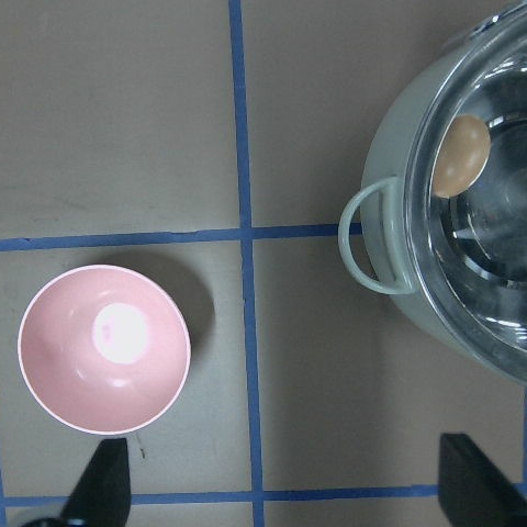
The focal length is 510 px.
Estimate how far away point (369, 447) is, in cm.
44.9
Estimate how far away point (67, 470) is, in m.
0.463
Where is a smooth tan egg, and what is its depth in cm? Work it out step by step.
Position in the image: (464, 148)
Endpoints: (449, 197), (475, 117)
Apparent size = √((475 − 449)² + (197 − 117)²) = 84 px
Physical size ≈ 5.6 cm
Distance from the camera = focal length × physical size / apparent size = 510 × 5.6 / 84 = 34.0 cm
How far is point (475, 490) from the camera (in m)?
0.122
